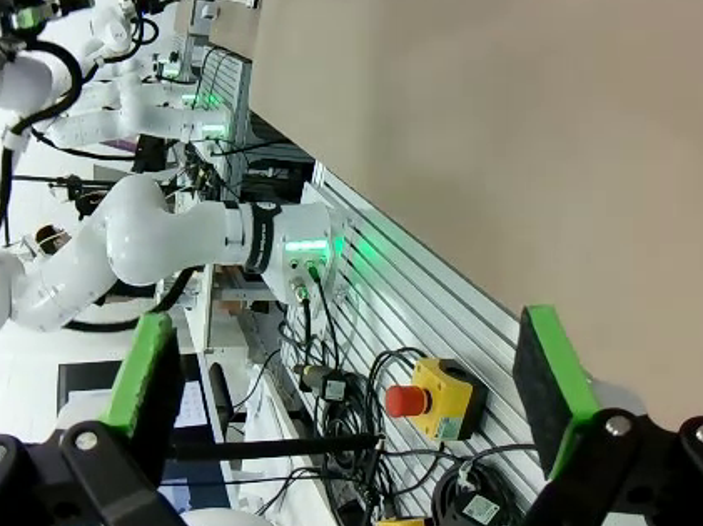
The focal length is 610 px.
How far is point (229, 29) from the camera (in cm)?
240.1
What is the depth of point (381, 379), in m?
0.874
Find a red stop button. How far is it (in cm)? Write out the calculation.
Position in the image: (423, 398)
Opposite edges: (384, 401), (431, 401)
Size in pixels = 431 − 384 = 47 px
Real size ≈ 5.2 cm
Distance from the camera = focal length × real size ÷ size in pixels = 610 × 5.2 ÷ 47 = 67.5 cm
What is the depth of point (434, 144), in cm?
53.1
